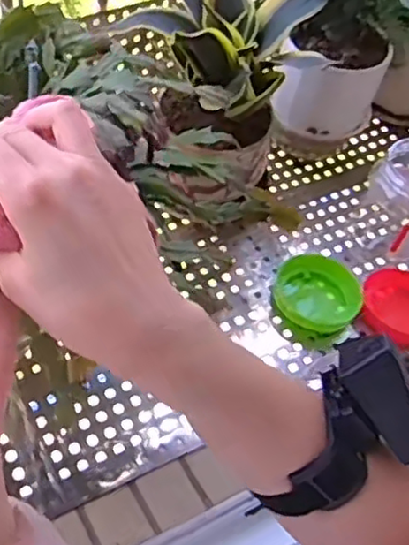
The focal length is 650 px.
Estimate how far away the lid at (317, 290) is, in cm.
70.5
